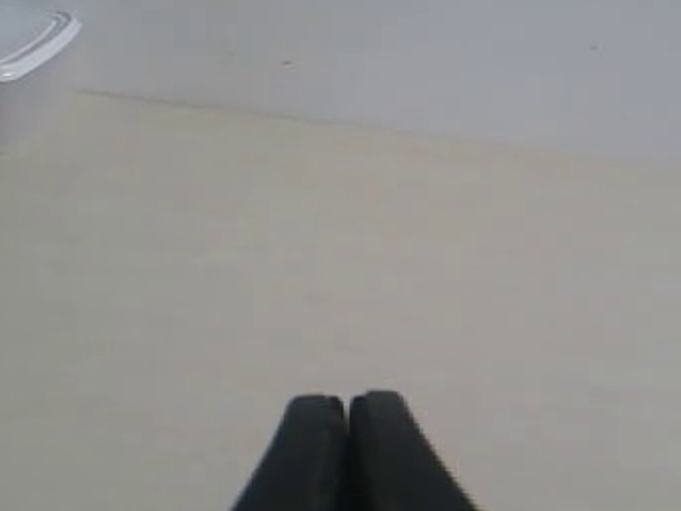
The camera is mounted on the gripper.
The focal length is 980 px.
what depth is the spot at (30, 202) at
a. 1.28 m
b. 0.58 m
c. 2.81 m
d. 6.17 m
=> b
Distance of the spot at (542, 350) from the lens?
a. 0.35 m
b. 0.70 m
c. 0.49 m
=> c
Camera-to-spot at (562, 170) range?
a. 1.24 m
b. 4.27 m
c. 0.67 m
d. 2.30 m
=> c
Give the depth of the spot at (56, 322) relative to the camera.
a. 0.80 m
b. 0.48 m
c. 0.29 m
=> b
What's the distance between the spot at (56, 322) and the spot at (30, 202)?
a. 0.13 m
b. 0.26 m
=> a
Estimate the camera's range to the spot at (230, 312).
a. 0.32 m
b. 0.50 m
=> b
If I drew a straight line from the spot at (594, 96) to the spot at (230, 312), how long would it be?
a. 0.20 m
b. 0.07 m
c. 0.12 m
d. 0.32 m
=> d
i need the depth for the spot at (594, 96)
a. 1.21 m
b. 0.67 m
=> b
